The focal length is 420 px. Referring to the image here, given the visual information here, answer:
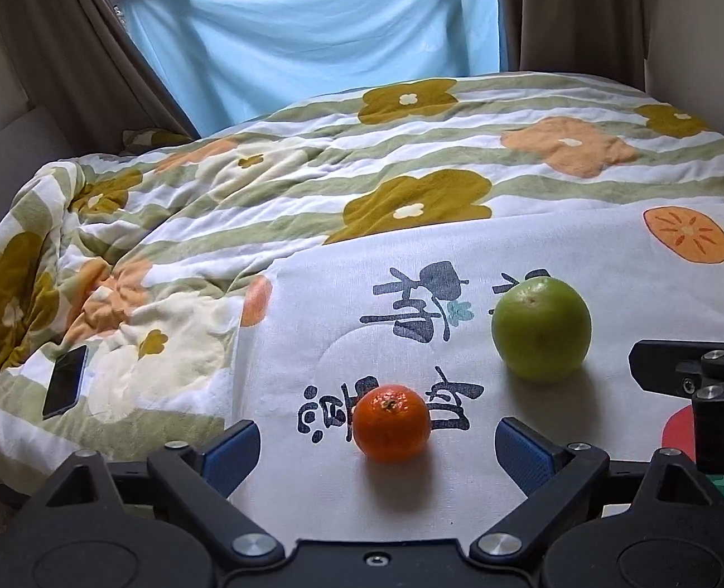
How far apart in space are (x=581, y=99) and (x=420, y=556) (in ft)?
3.80

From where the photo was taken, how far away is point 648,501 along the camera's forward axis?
0.202 ft

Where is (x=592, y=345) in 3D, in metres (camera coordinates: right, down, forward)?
(0.131, 0.027, 0.210)

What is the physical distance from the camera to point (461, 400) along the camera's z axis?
0.675ft

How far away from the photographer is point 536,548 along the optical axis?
0.187 ft

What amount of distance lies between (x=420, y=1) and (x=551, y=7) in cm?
44.9

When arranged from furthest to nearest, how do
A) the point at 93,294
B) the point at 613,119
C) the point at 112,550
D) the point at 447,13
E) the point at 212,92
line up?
1. the point at 212,92
2. the point at 447,13
3. the point at 613,119
4. the point at 93,294
5. the point at 112,550

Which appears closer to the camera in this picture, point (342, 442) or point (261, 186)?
point (342, 442)

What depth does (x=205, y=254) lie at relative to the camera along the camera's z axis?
726 mm

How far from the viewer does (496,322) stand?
195mm

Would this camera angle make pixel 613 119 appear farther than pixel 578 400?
Yes

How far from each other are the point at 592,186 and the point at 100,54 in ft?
5.11

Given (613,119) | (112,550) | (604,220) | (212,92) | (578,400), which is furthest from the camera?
(212,92)

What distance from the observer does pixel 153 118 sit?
134.0cm

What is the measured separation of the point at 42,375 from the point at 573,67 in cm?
171.9

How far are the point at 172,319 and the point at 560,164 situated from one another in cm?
72.8

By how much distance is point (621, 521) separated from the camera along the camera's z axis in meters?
0.06

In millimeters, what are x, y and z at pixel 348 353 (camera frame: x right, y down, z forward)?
(-8, 35, 243)

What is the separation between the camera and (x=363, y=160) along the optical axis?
2.791ft

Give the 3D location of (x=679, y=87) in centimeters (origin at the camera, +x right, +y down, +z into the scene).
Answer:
(101.9, -71.1, 94.0)

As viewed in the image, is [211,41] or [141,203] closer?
[141,203]

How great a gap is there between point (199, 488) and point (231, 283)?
611mm

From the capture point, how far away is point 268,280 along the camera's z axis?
31.0cm
